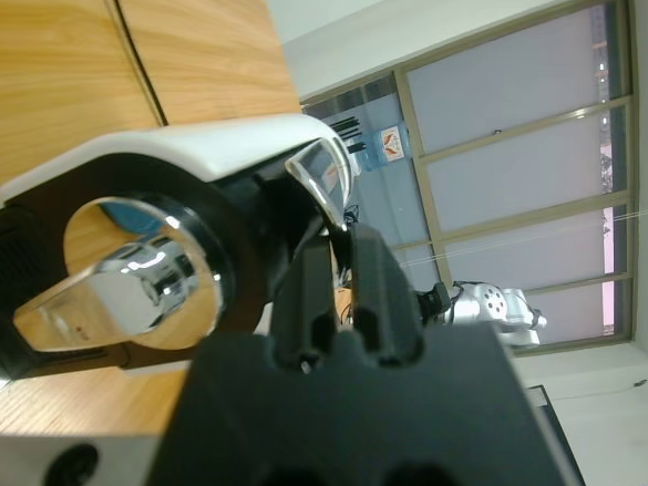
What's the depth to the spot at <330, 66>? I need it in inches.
I'd estimate 80.1 inches.
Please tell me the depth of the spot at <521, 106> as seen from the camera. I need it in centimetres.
205.9 centimetres from the camera.
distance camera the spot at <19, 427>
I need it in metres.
Its depth is about 0.206 metres.
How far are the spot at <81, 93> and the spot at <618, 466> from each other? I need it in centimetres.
About 293.2 centimetres.
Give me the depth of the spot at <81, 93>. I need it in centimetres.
The spot at <81, 93> sits about 31.4 centimetres away.
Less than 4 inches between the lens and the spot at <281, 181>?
no
